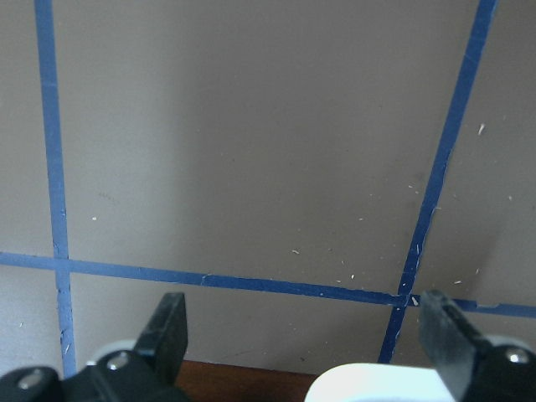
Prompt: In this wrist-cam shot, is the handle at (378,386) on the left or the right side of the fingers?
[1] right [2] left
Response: [1]

